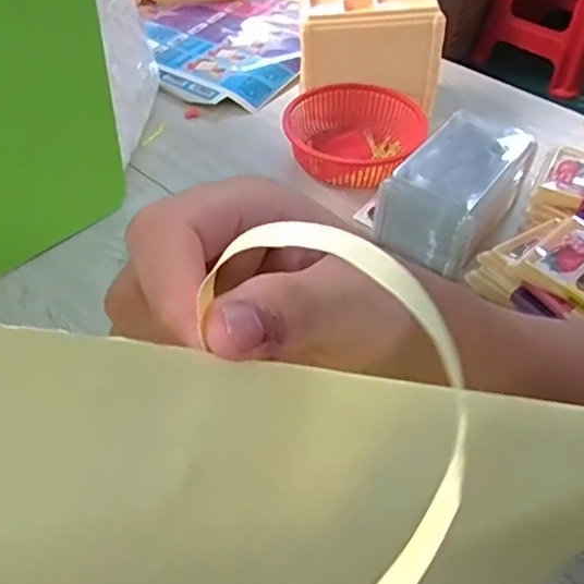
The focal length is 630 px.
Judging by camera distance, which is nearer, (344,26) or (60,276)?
(60,276)

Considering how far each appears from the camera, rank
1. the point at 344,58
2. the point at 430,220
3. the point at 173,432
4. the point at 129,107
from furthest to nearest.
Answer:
the point at 344,58, the point at 129,107, the point at 430,220, the point at 173,432

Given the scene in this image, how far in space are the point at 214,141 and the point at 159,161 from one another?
6.3 cm

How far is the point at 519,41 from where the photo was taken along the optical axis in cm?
222.2

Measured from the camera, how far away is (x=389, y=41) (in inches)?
24.19

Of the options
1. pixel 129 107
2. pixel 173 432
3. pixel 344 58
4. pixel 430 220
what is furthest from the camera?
pixel 344 58

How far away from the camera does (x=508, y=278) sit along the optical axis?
46.8cm

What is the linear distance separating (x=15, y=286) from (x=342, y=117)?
1.223 ft

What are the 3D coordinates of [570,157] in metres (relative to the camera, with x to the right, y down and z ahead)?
(0.239, -0.116, 0.549)

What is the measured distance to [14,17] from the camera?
1.620 ft

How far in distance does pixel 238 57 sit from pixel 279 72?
2.42 inches

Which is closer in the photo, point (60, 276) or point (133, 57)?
point (60, 276)

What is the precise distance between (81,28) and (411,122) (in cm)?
32.3

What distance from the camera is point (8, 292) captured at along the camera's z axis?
1.647 ft

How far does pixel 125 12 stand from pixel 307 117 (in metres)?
0.207

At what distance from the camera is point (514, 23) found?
2.216m

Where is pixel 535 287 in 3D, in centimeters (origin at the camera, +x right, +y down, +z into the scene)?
(16.9, -0.4, 44.9)

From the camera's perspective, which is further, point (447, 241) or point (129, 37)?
point (129, 37)

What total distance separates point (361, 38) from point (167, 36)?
0.296 meters

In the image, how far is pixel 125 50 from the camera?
0.569 meters

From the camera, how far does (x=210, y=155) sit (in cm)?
63.4

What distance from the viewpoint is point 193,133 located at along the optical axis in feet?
2.158

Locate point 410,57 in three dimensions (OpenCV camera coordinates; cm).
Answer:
(11.9, -23.8, 63.2)
